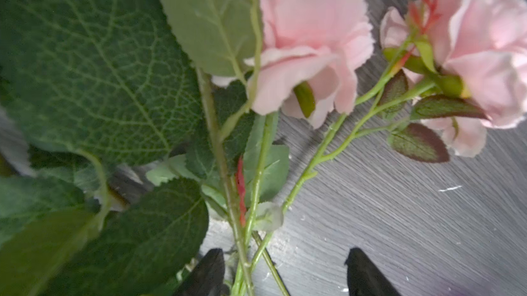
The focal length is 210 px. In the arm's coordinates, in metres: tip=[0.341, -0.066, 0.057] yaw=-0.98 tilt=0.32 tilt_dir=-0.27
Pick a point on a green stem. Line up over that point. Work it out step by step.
Green stem: at (204, 83)
Spot straight below the gripper: (266, 216)
Gap right in the picture ≈ -0.026 m
Gap up in the picture ≈ 0.072 m
Picture right, in the arm's axes = (cos(yaw), sin(yaw)) = (cos(-0.98), sin(-0.98)) = (0.557, -0.830)
Picture up, in the arm's axes = (-sin(yaw), cos(yaw)) = (0.830, 0.557)
Move = gap right × picture right + gap up × picture up = -0.026 × (0.557, -0.830) + 0.072 × (0.830, 0.557) = (0.045, 0.062) m
Target = tip + move = (0.341, -0.066) + (0.045, 0.062) = (0.386, -0.004) m
Length of the move = √(0.045² + 0.062²) = 0.077 m
Lined up before the move (within 0.02 m)? 0.077 ≥ 0.02, so no
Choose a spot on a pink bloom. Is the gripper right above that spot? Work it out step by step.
Pink bloom: at (318, 38)
Spot straight below the gripper: (266, 216)
Gap right in the picture ≈ 0.010 m
Gap up in the picture ≈ 0.085 m
Picture right, in the arm's axes = (cos(yaw), sin(yaw)) = (cos(-0.98), sin(-0.98)) = (0.557, -0.830)
Picture up, in the arm's axes = (-sin(yaw), cos(yaw)) = (0.830, 0.557)
Move = gap right × picture right + gap up × picture up = 0.010 × (0.557, -0.830) + 0.085 × (0.830, 0.557) = (0.076, 0.039) m
Target = tip + move = (0.341, -0.066) + (0.076, 0.039) = (0.417, -0.027) m
Length of the move = √(0.076² + 0.039²) = 0.085 m
Lined up (within 0.02 m)? 0.085 ≥ 0.02, so no
